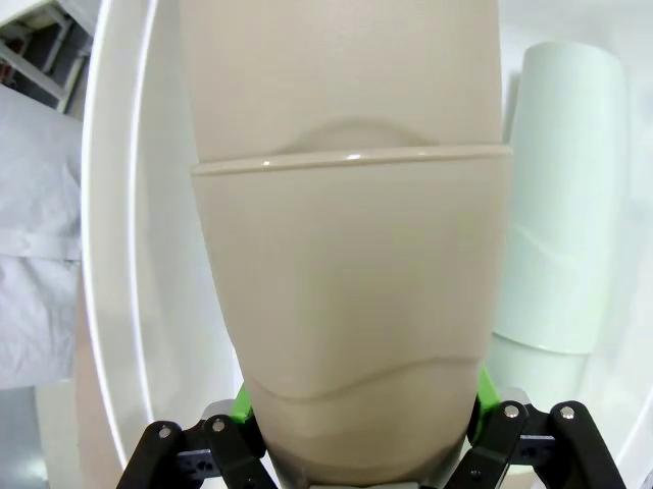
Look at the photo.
Guess how far the point at (x=270, y=293) is from the lens. A rough figure will do. 7 cm
I'm trying to tell which is farther from the camera, the point at (x=51, y=71) or the point at (x=438, y=296). The point at (x=51, y=71)
Looking at this photo, what's the depth of the point at (x=262, y=334)? A rough figure will do. 7 cm
Distance of the point at (x=593, y=438) from the lens? A rough figure will do. 7 cm
What depth does the camera see the point at (x=390, y=128) at? A rough figure will do. 6 cm
Need depth of the point at (x=247, y=179) from the camera. A rough figure will do. 6 cm
